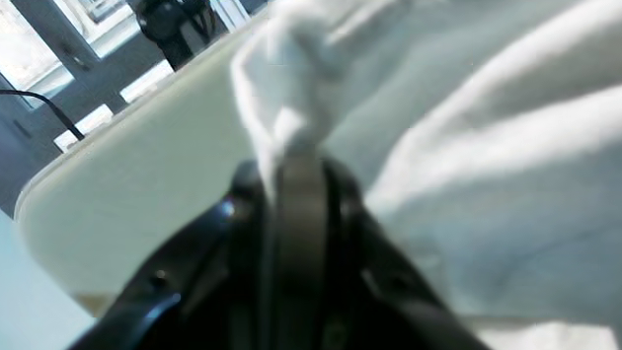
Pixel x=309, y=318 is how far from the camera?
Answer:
It's roughly 3.6 inches from the lens.
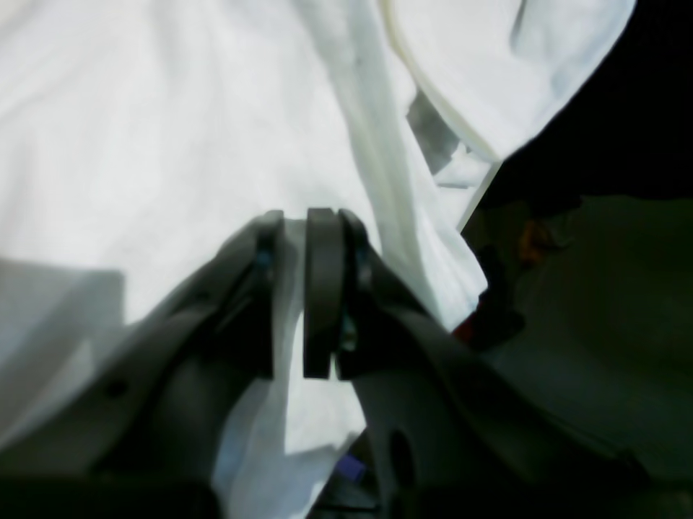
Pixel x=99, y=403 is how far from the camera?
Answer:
It's roughly 2.2 inches from the lens.
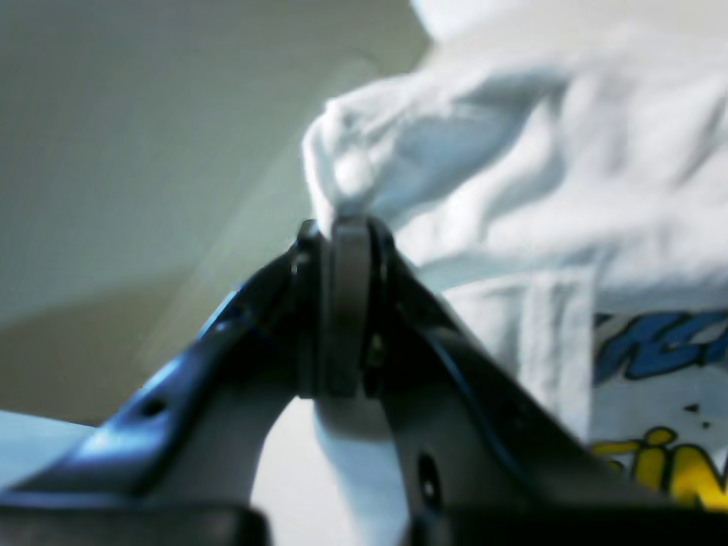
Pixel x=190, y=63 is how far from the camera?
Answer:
It's roughly 18.3 inches from the lens.
